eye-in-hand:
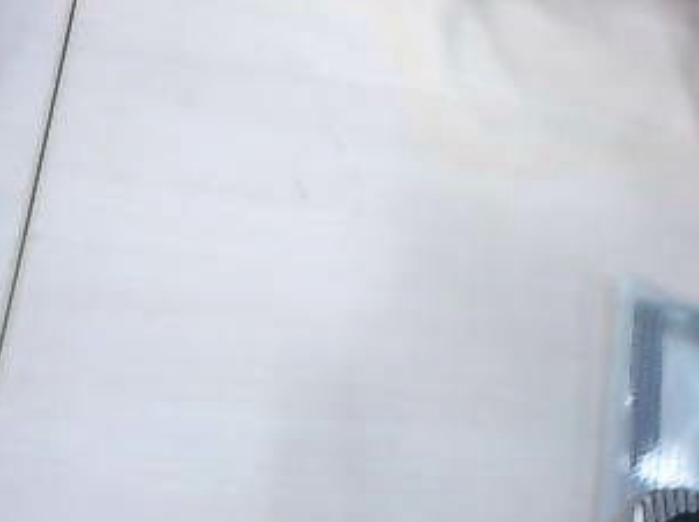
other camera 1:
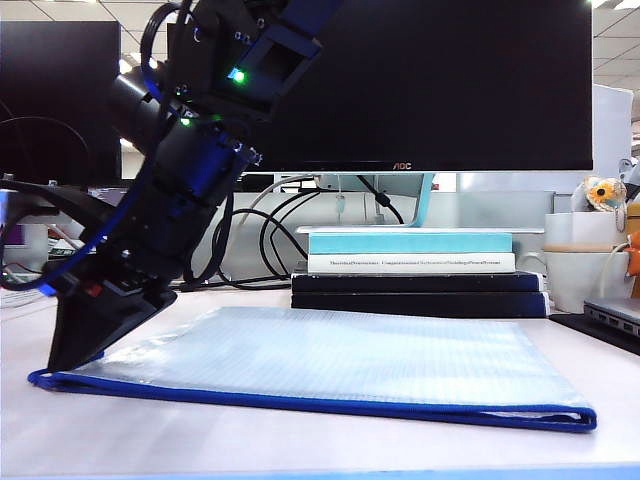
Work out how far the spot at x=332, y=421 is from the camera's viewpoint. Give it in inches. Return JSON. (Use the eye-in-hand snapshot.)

{"result_in": 13.8}

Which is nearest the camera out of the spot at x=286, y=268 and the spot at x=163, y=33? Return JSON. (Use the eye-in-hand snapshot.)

{"result": "spot at x=286, y=268"}

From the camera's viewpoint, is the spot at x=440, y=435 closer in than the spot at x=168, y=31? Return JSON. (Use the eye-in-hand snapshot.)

{"result": true}

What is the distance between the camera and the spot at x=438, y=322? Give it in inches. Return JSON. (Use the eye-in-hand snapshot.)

{"result_in": 15.3}

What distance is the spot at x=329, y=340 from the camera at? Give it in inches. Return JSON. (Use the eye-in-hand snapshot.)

{"result_in": 14.6}

